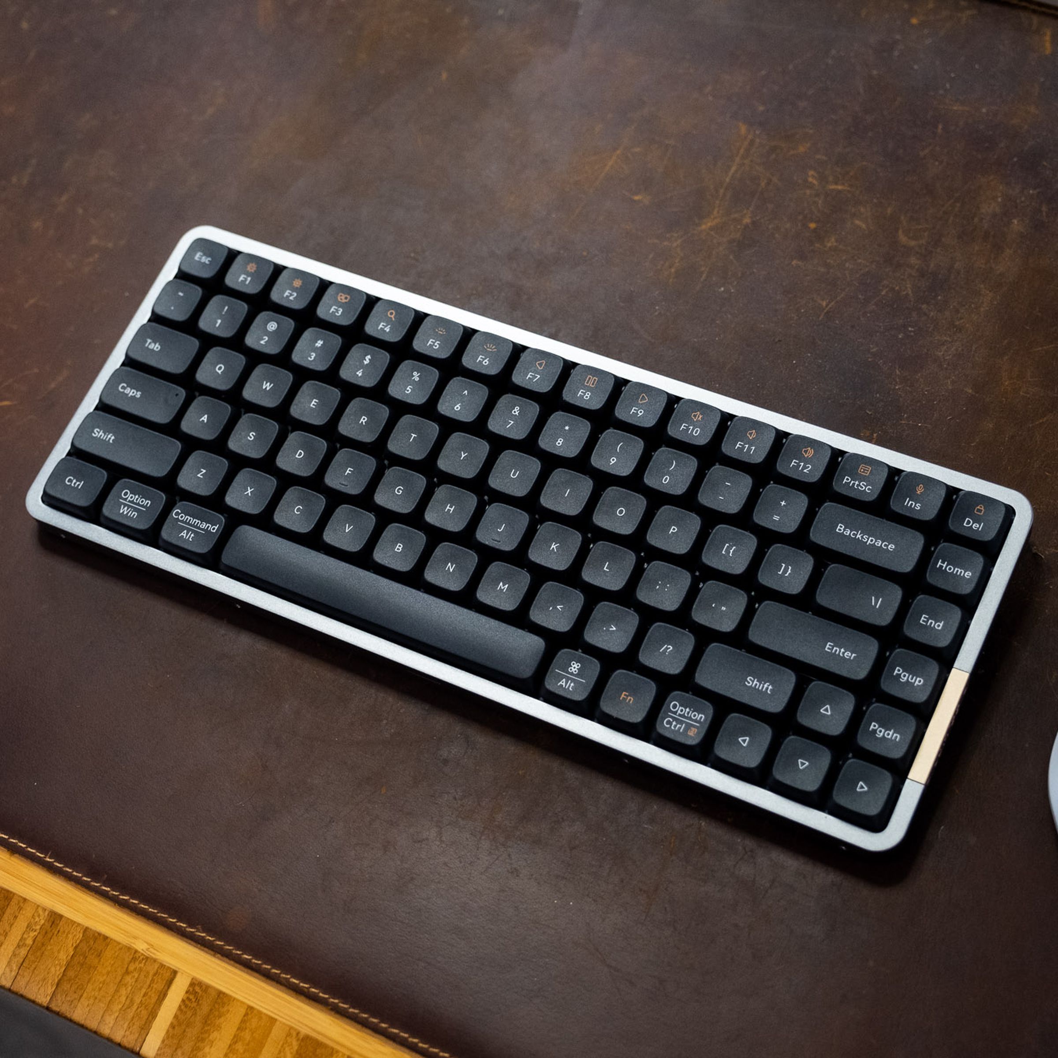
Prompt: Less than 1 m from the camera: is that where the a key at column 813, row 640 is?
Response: yes

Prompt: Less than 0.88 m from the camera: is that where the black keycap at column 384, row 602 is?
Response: yes

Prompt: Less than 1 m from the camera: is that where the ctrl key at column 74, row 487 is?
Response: yes

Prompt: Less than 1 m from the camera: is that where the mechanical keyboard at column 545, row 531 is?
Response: yes

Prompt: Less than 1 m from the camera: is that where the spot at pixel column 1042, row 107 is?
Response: yes

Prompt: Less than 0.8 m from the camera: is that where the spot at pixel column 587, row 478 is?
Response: yes

